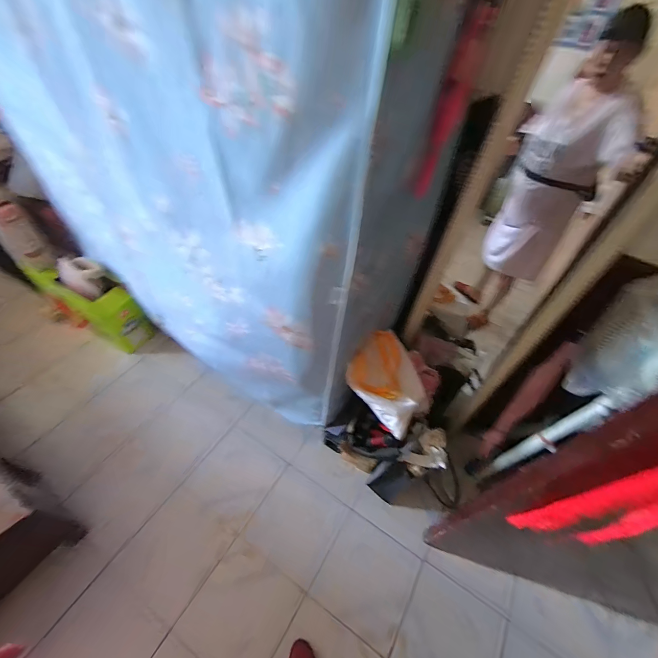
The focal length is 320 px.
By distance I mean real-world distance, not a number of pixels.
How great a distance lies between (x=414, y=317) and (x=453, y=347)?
411 millimetres

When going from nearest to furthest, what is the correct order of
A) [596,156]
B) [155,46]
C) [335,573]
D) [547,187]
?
[155,46] → [335,573] → [596,156] → [547,187]

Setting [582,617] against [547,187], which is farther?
[547,187]

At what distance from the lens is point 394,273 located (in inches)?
33.25

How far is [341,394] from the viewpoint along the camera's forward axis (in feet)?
3.669

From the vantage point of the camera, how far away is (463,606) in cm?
101.9

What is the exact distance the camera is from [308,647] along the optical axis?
0.947 meters

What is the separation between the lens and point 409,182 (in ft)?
2.053

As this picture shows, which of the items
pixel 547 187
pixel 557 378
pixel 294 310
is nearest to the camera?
pixel 294 310

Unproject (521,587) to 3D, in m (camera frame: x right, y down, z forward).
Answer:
(0.676, 0.910, 1.129)

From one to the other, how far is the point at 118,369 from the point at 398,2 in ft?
5.256

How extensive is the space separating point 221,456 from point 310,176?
116.8 centimetres

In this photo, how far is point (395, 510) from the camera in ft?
3.909

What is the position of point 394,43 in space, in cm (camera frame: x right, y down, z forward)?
(7.5, -33.0, 37.1)

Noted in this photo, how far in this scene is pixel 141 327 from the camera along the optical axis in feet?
4.939

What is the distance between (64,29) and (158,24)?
0.321 m

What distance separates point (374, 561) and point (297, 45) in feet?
4.452

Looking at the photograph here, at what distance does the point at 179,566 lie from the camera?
105.3 centimetres

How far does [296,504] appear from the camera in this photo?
1.199 m

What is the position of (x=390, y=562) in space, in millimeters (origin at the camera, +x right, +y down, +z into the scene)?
(208, 798, 1096)

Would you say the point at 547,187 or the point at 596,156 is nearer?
the point at 596,156

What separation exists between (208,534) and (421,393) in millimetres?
888

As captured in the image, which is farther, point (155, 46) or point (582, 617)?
point (582, 617)
